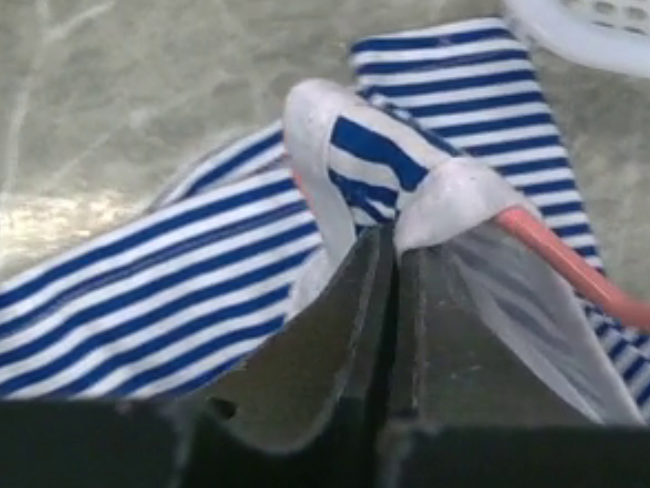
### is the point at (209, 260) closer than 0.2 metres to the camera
No

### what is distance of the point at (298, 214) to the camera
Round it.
0.34 metres

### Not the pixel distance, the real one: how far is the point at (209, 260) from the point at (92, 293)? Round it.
0.04 metres

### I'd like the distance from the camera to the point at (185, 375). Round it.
0.33 metres

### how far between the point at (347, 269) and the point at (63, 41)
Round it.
0.25 metres

